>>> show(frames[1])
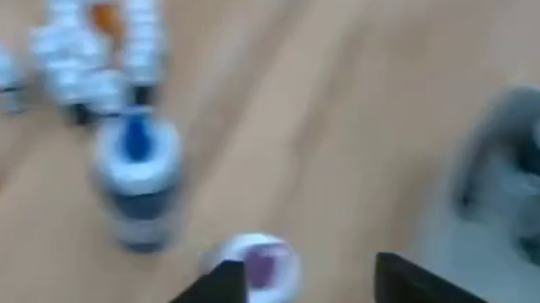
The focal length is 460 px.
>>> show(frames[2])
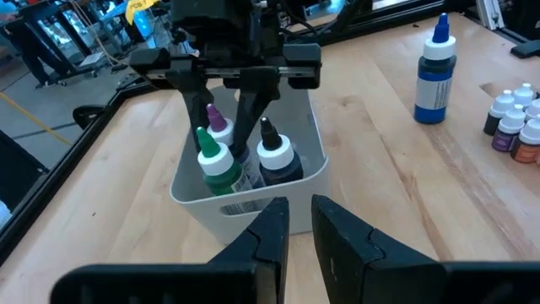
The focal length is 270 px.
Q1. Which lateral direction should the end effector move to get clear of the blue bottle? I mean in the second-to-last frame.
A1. Right.

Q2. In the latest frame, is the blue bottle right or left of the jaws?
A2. Right.

